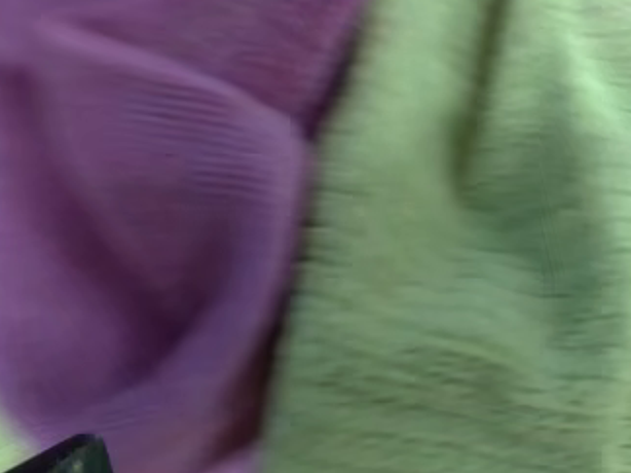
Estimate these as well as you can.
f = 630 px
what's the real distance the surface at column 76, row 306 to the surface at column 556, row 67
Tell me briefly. About 140 mm apart.
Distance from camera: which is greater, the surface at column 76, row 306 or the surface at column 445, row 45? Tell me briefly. The surface at column 445, row 45, I'd say.
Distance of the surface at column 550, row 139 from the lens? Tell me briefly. Around 169 mm.
